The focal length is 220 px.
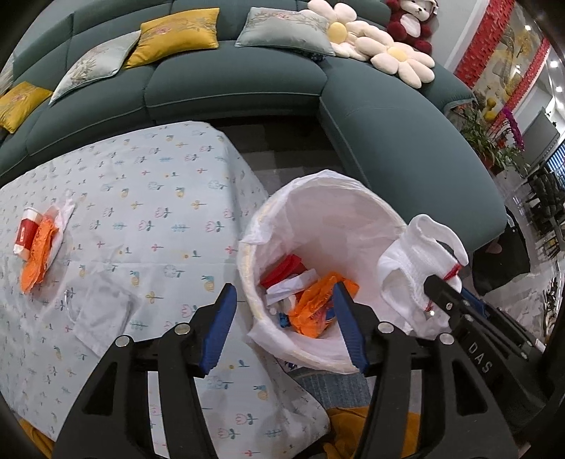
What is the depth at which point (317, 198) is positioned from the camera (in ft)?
1.04

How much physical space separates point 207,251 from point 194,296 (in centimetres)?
5.7

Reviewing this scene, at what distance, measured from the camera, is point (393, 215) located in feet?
0.98

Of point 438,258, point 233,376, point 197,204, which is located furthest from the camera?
point 197,204

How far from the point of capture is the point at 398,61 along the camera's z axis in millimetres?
823

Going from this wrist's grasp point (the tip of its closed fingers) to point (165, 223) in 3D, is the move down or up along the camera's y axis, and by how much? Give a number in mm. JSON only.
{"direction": "up", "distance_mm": 42}

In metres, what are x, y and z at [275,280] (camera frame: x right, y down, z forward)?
(-0.015, 0.098, 0.415)

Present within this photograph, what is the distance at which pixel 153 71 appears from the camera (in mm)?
580

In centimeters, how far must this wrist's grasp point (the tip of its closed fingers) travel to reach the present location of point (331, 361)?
12.5

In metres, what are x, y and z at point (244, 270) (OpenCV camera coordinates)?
(-0.039, 0.042, 0.218)

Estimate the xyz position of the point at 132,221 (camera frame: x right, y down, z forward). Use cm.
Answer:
(-20.7, -1.1, 24.9)

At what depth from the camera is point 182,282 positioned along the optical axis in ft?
0.74

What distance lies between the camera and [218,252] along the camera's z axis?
252mm

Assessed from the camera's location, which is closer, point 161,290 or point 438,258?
point 438,258

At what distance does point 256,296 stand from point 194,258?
0.09 m

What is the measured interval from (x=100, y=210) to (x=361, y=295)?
18.93 inches

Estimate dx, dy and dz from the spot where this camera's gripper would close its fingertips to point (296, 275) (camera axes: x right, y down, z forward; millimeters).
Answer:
(27, 57, 295)

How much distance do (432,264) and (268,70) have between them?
32.03 inches

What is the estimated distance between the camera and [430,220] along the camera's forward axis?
0.514 feet

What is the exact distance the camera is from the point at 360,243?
1.231 feet

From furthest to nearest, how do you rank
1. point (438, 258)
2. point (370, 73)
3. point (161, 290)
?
point (370, 73), point (161, 290), point (438, 258)

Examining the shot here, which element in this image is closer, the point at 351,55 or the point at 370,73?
the point at 370,73

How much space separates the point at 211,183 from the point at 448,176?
654 mm

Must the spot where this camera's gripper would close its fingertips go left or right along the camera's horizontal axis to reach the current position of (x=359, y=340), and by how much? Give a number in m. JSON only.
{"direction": "right", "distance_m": 0.031}

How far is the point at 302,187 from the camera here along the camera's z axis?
11.15 inches

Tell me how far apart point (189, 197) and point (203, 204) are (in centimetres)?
2.7

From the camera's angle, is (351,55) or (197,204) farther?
(351,55)
